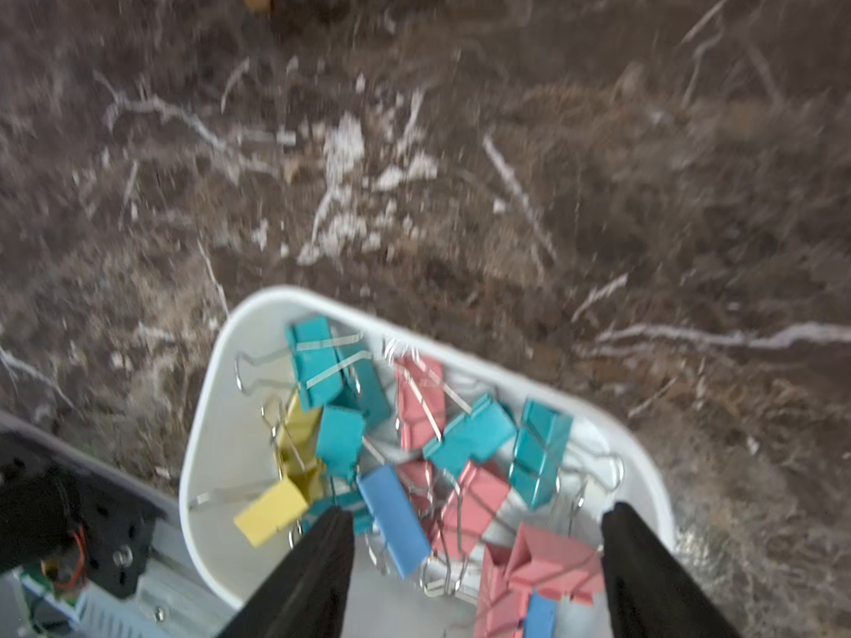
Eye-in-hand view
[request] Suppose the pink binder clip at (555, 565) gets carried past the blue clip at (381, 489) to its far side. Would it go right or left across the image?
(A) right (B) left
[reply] B
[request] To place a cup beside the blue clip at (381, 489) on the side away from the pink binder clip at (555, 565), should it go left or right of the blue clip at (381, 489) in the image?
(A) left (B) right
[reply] A
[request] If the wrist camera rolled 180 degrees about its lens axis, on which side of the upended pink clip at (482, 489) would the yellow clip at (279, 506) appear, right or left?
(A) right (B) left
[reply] A
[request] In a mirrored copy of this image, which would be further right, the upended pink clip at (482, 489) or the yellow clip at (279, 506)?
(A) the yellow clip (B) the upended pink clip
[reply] A
